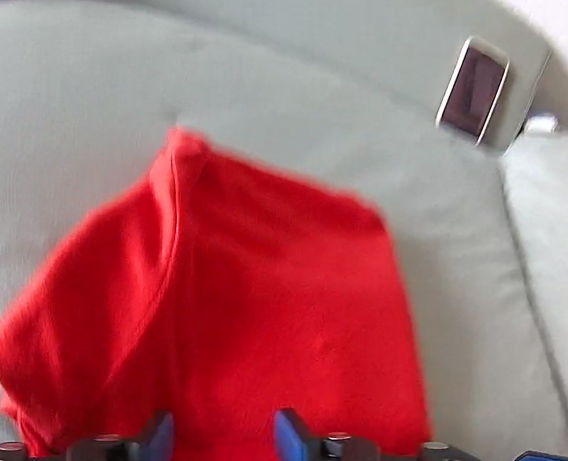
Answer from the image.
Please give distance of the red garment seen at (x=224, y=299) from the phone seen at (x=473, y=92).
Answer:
599 millimeters
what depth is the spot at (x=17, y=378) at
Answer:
145 millimeters
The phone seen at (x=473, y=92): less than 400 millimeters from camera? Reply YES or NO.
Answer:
NO
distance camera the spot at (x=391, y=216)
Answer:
401 millimeters
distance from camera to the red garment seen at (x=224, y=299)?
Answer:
218 millimeters
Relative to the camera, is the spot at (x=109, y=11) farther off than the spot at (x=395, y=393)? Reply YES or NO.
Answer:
YES
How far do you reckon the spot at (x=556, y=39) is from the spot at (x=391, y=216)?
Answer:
646 millimeters
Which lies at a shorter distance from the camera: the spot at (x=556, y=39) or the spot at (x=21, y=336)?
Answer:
the spot at (x=21, y=336)
